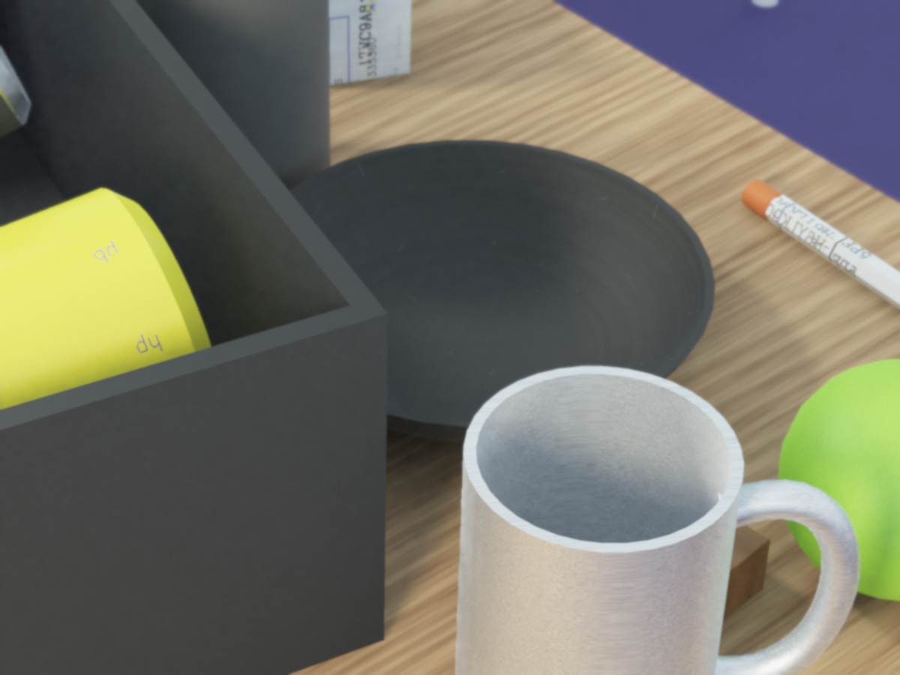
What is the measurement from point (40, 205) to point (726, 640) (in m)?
0.306

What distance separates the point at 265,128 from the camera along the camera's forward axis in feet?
2.544

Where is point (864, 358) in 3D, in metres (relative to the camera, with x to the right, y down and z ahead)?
(0.139, 0.007, 0.773)

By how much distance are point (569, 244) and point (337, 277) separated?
0.209m

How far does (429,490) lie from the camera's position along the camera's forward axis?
716 millimetres

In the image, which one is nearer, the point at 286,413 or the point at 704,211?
the point at 286,413

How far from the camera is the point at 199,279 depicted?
706 millimetres

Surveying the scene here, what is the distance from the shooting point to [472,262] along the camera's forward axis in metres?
0.800

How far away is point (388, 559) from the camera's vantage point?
69.2 cm

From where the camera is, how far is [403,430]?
27.63 inches

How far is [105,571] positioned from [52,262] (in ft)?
0.275

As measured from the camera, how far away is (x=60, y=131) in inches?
31.73

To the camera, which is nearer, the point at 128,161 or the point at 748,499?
the point at 748,499

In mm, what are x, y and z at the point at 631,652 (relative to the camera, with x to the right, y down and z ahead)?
(44, 77, 564)

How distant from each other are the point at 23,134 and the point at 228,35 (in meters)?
0.140

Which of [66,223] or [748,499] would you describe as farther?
[66,223]

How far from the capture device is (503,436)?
0.592m

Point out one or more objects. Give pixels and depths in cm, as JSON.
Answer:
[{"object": "bowl", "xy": [508, 270], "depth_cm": 79.9}]
